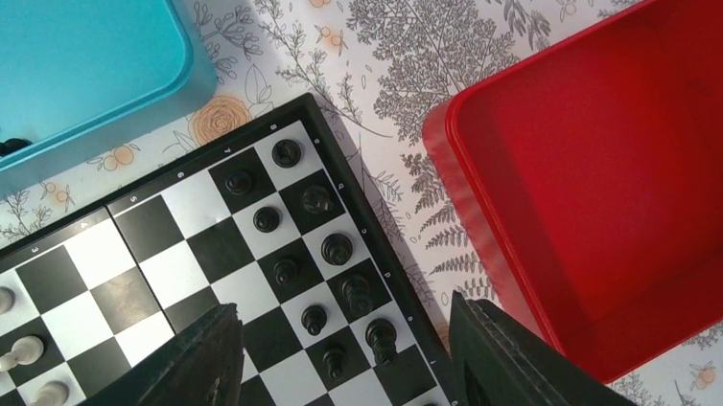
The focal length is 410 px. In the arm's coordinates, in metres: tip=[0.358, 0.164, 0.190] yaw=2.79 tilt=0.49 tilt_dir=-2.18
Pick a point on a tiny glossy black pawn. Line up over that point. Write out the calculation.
Tiny glossy black pawn: pixel (338, 248)
Going straight down, the gripper lands at: (325, 243)
Offset right in the image ~ 0.007 m
Offset up in the image ~ -0.003 m
Image right, in the arm's axes = (cos(yaw), sin(yaw)) = (cos(2.79), sin(2.79)) = (-0.939, 0.344)
Image up, in the arm's axes = (-sin(yaw), cos(yaw)) = (-0.344, -0.939)
Move = offset right * image right + offset up * image up = 0.007 * (-0.939, 0.344) + (-0.003) * (-0.344, -0.939) = (-0.006, 0.005) m
Target = tip + move = (0.358, 0.164) + (-0.006, 0.005) = (0.352, 0.169) m
Distance to move = sqrt((-0.006)**2 + 0.005**2) = 0.008 m
Lined up to begin with (within 0.02 m)? 0.008 < 0.02, so yes
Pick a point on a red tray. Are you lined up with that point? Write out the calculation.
Red tray: pixel (589, 149)
Going straight down, the gripper lands at: (325, 243)
Offset right in the image ~ 0.183 m
Offset up in the image ~ 0.059 m
Image right, in the arm's axes = (cos(yaw), sin(yaw)) = (cos(2.79), sin(2.79)) = (-0.939, 0.344)
Image up, in the arm's axes = (-sin(yaw), cos(yaw)) = (-0.344, -0.939)
Move = offset right * image right + offset up * image up = 0.183 * (-0.939, 0.344) + 0.059 * (-0.344, -0.939) = (-0.192, 0.008) m
Target = tip + move = (0.358, 0.164) + (-0.192, 0.008) = (0.166, 0.172) m
Distance to move = sqrt((-0.192)**2 + 0.008**2) = 0.192 m
Lined up (within 0.02 m)? 0.192 >= 0.02, so no
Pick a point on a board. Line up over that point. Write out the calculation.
Board: pixel (163, 252)
Going straight down, the gripper lands at: (325, 243)
Offset right in the image ~ -0.099 m
Offset up in the image ~ -0.004 m
Image right, in the arm's axes = (cos(yaw), sin(yaw)) = (cos(2.79), sin(2.79)) = (-0.939, 0.344)
Image up, in the arm's axes = (-sin(yaw), cos(yaw)) = (-0.344, -0.939)
Move = offset right * image right + offset up * image up = -0.099 * (-0.939, 0.344) + (-0.004) * (-0.344, -0.939) = (0.094, -0.030) m
Target = tip + move = (0.358, 0.164) + (0.094, -0.030) = (0.452, 0.134) m
Distance to move = sqrt(0.094**2 + (-0.030)**2) = 0.099 m
Lined up to begin with (within 0.02 m)? 0.099 >= 0.02, so no
